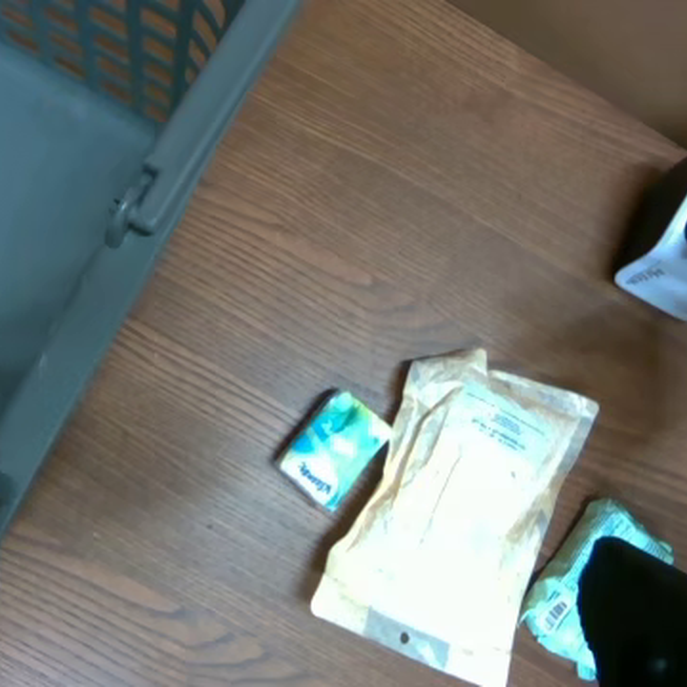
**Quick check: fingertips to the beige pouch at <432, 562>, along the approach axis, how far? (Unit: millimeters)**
About 254 mm

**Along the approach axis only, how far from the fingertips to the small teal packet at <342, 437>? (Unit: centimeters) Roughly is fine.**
About 30 cm

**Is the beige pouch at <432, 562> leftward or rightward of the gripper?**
Right

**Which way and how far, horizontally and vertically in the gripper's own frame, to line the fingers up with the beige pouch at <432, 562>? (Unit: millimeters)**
108 mm right, then 257 mm down

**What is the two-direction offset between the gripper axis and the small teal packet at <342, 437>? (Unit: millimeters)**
45 mm right, then 180 mm down

